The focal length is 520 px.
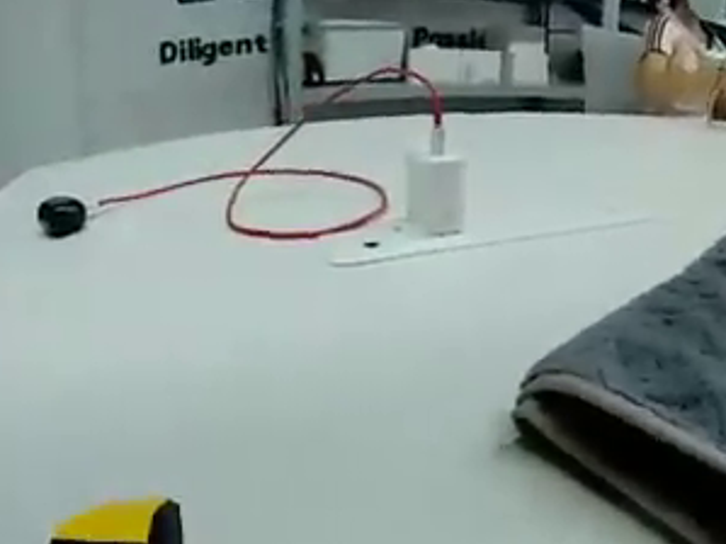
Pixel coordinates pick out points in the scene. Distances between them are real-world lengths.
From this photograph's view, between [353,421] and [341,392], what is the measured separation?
21 millimetres

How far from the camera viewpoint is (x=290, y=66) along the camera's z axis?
187.8 cm

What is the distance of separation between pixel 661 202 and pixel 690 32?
1155 mm

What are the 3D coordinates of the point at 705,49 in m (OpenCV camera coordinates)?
(0.949, -0.664, 1.142)

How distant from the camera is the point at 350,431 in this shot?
0.20 metres

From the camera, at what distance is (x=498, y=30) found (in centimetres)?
257.5

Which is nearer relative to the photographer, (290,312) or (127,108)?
(290,312)

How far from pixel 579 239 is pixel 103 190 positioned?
53.1 centimetres

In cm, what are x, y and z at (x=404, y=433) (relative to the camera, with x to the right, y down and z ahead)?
(1.5, 6.2, 19.3)

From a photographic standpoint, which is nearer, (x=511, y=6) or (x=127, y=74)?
(x=127, y=74)

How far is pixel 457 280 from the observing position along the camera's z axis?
310 millimetres

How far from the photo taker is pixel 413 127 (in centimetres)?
82.3

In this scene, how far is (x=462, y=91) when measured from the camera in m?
2.22

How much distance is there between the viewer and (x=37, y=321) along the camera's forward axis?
0.948 feet

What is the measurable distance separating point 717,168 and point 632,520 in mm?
667

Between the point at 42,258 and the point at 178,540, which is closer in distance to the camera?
the point at 178,540

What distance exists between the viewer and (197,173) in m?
0.60

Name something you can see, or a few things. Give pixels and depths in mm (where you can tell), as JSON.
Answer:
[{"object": "looped red cable", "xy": [282, 197]}, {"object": "white charger block", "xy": [435, 195], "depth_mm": 367}, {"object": "white table", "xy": [292, 428], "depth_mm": 200}]
